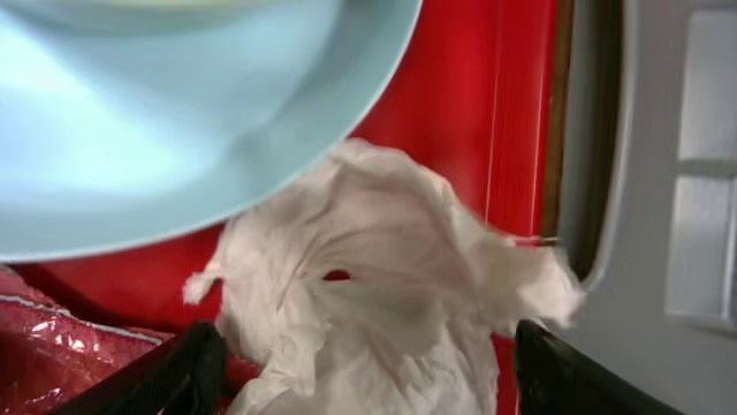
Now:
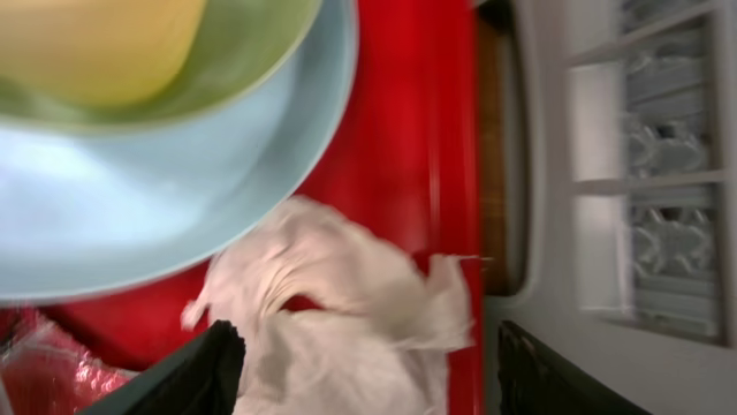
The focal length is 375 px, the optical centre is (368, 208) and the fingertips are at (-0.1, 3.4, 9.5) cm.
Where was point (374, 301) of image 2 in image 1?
[439, 277]
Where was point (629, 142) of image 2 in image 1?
out of view
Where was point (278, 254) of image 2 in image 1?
[315, 218]
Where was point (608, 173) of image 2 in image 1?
[726, 151]
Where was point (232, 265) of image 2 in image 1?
[254, 229]
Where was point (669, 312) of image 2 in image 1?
out of view
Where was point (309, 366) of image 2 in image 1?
[341, 351]
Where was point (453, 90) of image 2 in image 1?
[527, 36]
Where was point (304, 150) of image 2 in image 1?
[361, 80]
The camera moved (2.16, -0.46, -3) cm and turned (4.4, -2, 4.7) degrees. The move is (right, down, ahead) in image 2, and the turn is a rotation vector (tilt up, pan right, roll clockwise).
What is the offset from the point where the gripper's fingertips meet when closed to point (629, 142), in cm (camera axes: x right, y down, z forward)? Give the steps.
Same point in image 1: out of view, so can't triangulate
Estimated depth ≈ 13.8 cm
Right of the camera = (x - centre x) · depth / focal length = (629 - 368) · 13.8 / 375 = 9.6 cm
Down from the camera = (y - centre y) · depth / focal length = (142 - 208) · 13.8 / 375 = -2.4 cm
From the fingertips = (right, down, depth) - fingertips = (9.6, -2.4, 13.8) - (-0.1, 3.4, 9.5) = (9.7, -5.8, 4.3) cm
Between the fingers? no
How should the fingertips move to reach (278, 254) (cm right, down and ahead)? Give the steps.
Same point in image 1: (315, 218)
Lens distortion: small
Without the rotation = (315, 218) rotated by (-4.4, 2, -4.7) degrees = (330, 251)
Shift in x = 330 - 278 = 52 px
Pixels from centre = 330 - 368 = -38 px
Depth = (focal length · move right - pixels from centre · move ahead) / shift = (375 · 2.16 - (-38) · (-3)) / 52 = (810 - 114) / 52 = 696 / 52 = 13.4 cm
Right of the camera = (x - centre x) · depth / focal length = (278 - 368) · 13.4 / 375 = -3.2 cm
Down from the camera = (y - centre y) · depth / focal length = (254 - 208) · 13.4 / 375 = 1.6 cm
From the fingertips = (right, down, depth) - fingertips = (-3.2, 1.6, 13.4) - (-0.1, 3.4, 9.5) = (-3.1, -1.8, 3.9) cm
Between the fingers? no
